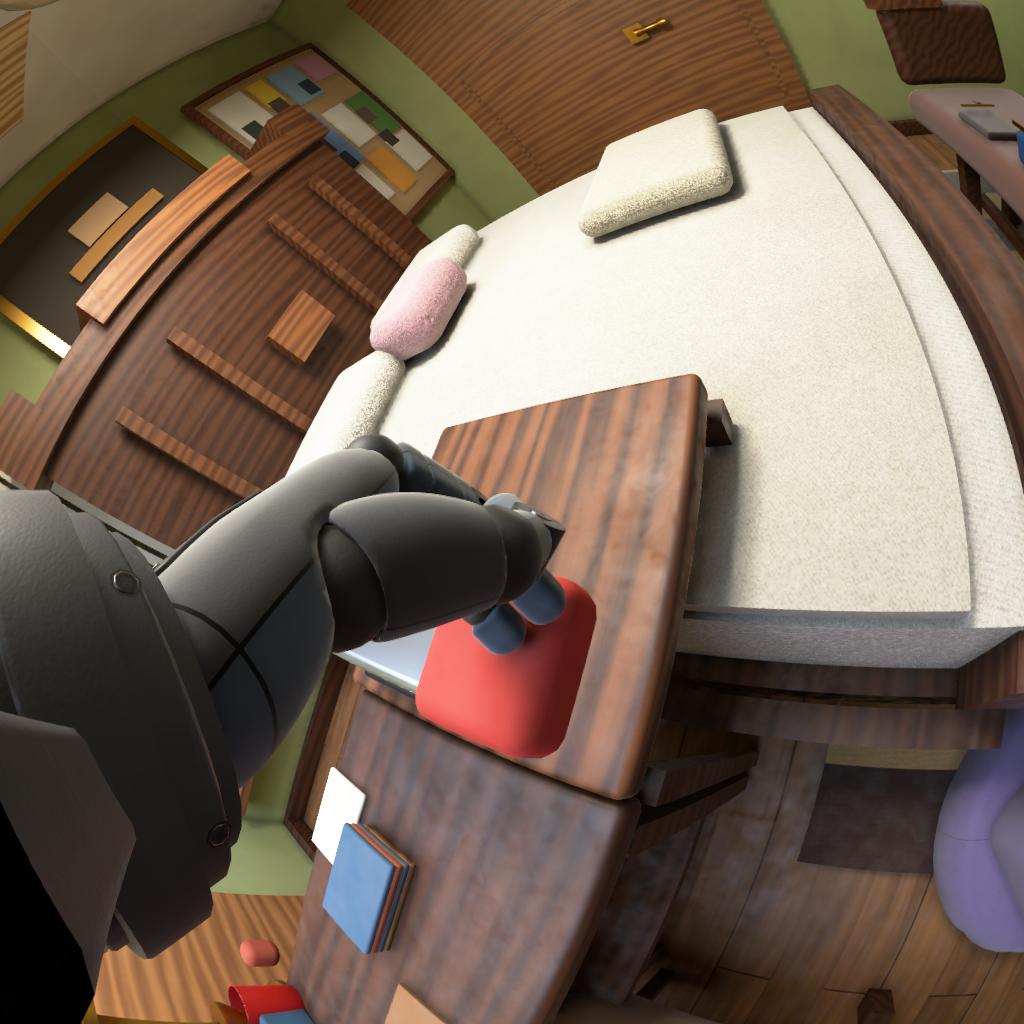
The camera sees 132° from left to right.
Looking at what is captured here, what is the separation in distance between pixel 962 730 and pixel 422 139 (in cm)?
364.2

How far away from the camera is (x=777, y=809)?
2.307ft

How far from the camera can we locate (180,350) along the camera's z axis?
1.088 meters

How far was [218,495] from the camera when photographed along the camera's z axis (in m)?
1.241

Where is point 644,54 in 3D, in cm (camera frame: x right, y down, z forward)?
(68.9, -237.8, 133.7)

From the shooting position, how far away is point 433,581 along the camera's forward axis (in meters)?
0.077

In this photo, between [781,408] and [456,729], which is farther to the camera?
[781,408]

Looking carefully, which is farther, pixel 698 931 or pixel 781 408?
pixel 698 931

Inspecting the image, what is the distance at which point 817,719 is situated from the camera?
0.508 m

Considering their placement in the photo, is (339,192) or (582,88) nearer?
(339,192)

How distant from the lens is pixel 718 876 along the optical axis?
694 mm

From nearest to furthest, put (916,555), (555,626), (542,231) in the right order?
(555,626)
(916,555)
(542,231)

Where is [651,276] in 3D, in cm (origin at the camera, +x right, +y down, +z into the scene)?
(27.7, -46.8, 76.5)

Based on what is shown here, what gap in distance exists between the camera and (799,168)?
627 millimetres

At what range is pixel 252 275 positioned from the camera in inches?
50.56

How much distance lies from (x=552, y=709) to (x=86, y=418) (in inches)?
60.89

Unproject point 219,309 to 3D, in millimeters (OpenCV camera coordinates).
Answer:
(-1028, -711, 1206)

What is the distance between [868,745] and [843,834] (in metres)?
0.392

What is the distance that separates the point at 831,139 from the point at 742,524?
45.10 inches

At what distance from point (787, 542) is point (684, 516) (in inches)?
5.58

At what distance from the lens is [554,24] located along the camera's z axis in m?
1.283

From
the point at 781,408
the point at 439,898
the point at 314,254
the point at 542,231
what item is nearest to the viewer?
the point at 439,898

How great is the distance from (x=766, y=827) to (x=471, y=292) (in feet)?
5.538
